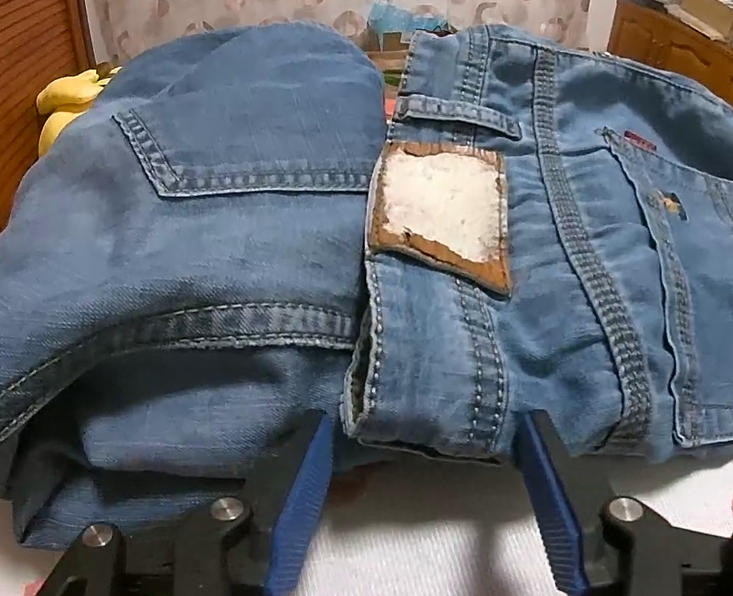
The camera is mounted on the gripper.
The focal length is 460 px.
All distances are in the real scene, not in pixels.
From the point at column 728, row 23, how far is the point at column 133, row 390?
Estimated: 193.2 cm.
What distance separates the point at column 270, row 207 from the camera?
Somewhere near 14.8 cm.
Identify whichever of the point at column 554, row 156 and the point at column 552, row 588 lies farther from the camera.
The point at column 554, row 156 is more distant.
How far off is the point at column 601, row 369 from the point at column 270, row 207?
The distance is about 11.6 cm.
